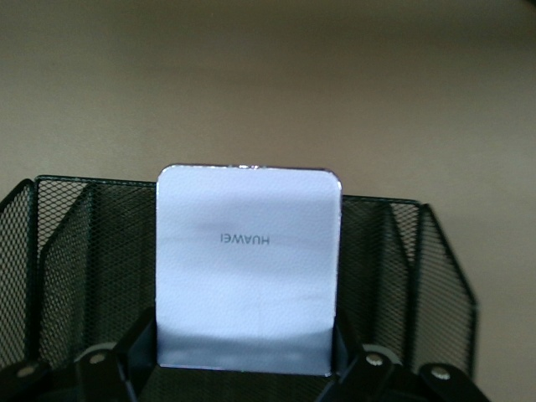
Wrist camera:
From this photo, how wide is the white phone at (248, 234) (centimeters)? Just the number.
7.3
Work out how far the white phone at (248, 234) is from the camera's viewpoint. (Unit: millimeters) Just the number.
130
